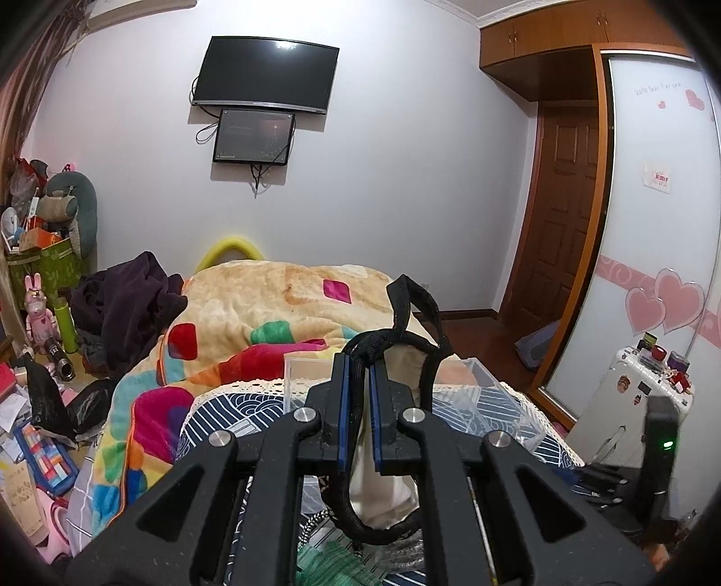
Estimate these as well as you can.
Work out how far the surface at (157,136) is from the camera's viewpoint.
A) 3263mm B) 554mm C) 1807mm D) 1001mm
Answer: D
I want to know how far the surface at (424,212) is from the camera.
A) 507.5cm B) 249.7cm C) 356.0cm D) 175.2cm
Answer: D
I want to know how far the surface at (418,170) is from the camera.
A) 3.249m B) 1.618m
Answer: B
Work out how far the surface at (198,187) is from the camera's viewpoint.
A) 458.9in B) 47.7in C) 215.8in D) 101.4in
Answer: B
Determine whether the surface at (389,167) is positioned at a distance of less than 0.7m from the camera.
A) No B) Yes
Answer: A
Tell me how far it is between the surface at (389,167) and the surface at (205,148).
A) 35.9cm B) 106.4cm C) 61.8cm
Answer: B
